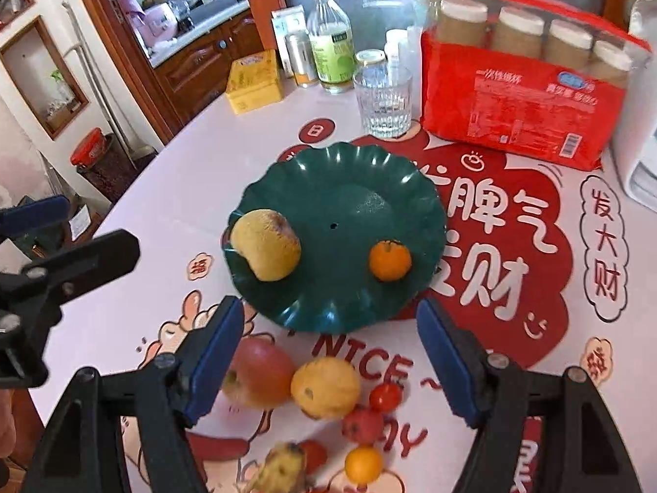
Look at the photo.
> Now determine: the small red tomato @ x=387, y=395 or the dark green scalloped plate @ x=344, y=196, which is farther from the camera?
The dark green scalloped plate.
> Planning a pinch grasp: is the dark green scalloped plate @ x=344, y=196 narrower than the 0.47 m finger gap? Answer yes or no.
Yes.
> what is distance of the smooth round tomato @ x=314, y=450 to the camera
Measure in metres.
0.187 m.
